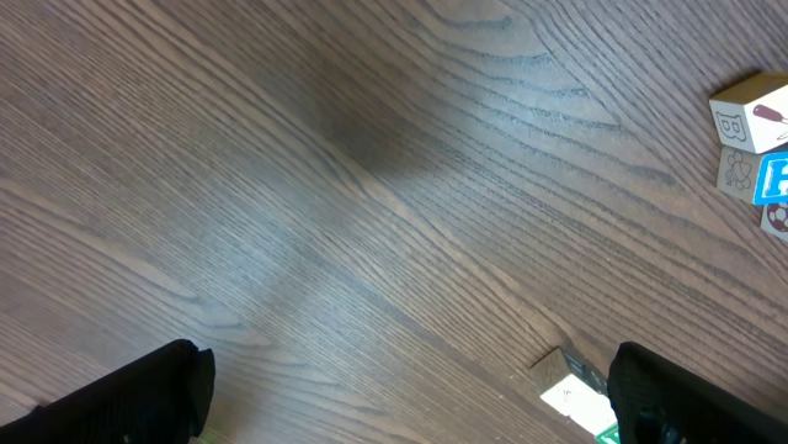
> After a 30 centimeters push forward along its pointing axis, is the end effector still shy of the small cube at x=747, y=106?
No
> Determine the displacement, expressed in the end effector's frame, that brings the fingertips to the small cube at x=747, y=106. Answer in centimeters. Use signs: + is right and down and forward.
(+18.4, -3.6, +14.1)
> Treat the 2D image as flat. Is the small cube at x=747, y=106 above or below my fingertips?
Above
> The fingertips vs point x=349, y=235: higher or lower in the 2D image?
Lower
